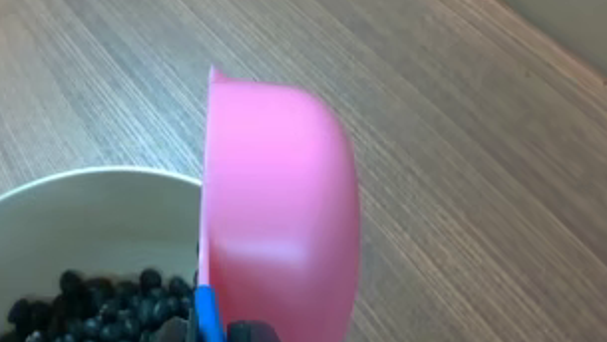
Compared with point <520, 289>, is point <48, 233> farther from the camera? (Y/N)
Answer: N
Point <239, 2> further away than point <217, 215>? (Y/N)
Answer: Y
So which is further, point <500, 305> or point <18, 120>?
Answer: Point <18, 120> sits farther back.
